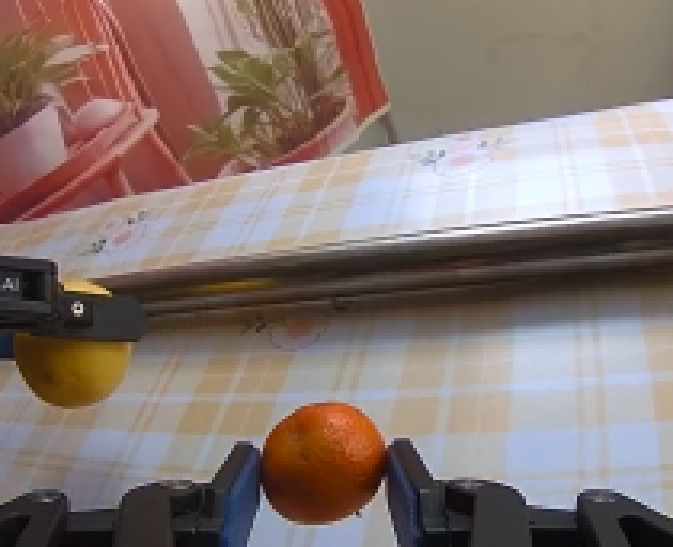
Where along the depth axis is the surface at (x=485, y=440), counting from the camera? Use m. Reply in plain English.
Estimated at 0.221m.
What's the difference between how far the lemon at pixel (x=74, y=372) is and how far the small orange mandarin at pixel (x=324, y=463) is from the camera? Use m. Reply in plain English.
My estimate is 0.094m.
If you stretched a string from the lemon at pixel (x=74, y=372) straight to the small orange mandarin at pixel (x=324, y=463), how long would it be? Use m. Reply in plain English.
About 0.137m apart.
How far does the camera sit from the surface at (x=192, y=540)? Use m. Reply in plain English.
Around 0.087m.
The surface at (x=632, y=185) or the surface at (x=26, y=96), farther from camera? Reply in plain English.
The surface at (x=26, y=96), by depth.
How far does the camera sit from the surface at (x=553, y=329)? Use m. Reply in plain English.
0.252m.
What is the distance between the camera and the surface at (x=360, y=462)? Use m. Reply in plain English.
0.129m.
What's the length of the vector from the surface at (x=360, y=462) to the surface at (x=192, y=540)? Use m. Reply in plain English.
Close to 0.050m.
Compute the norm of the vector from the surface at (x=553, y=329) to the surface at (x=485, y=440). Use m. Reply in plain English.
Just about 0.062m.
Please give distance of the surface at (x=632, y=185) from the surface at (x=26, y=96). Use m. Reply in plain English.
I'd say 0.770m.
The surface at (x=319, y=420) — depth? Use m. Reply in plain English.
I'd estimate 0.134m.
